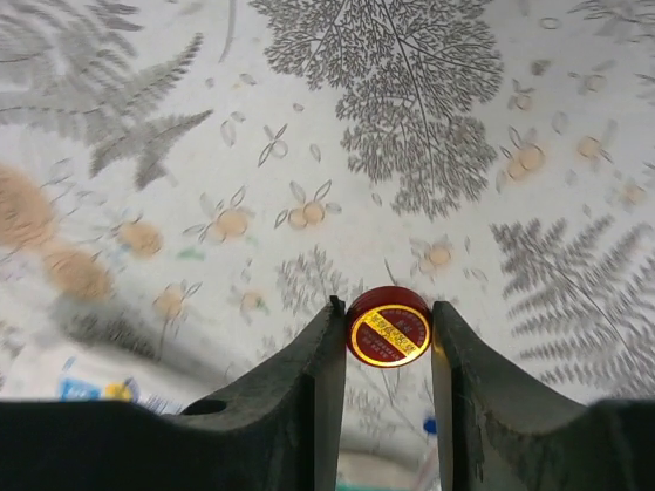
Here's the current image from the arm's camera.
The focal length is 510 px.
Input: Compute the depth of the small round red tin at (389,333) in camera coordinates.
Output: Around 5.5 inches.
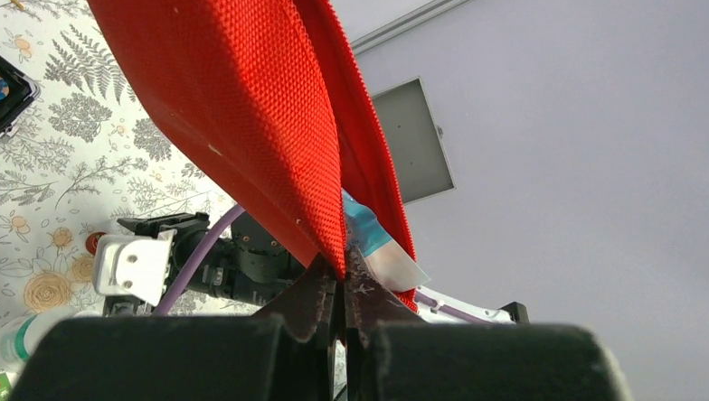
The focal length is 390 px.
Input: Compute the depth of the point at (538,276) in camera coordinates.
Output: Around 34.6 inches.
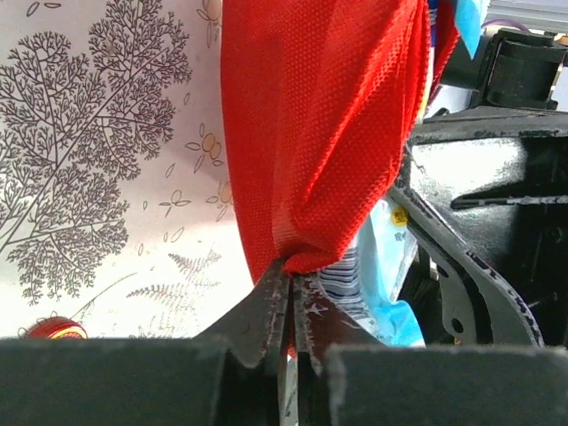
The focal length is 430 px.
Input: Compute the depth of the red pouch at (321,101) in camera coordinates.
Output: Around 4.4 inches.
